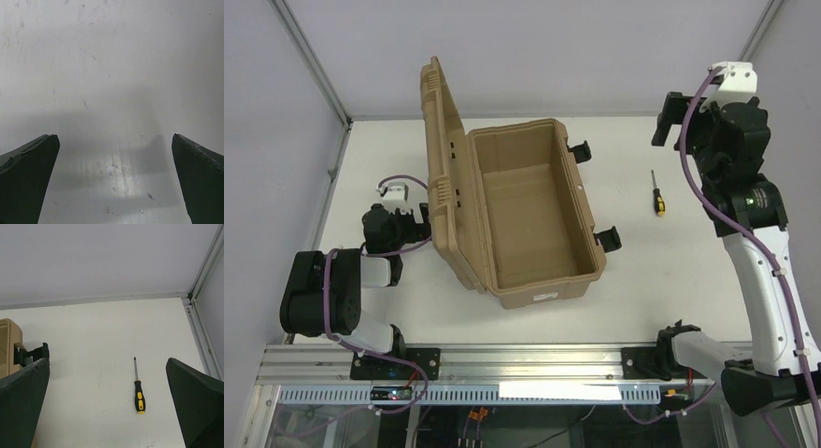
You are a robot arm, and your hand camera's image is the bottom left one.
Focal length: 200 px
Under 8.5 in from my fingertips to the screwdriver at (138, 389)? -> no
